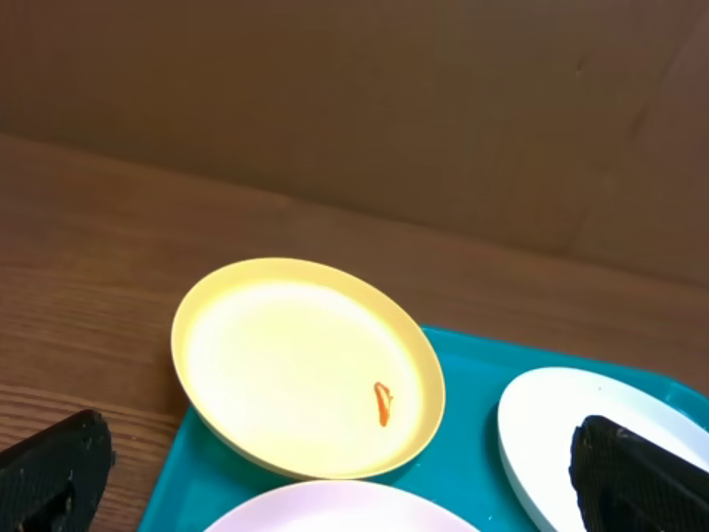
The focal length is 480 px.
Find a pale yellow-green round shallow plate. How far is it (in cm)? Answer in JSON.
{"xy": [307, 368], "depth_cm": 33.5}
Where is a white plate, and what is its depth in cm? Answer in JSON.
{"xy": [551, 396], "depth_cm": 36.2}
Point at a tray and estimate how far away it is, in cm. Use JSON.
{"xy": [210, 479], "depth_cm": 25.8}
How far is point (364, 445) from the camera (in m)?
0.295
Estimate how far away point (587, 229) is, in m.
0.625
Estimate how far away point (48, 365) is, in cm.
30.0
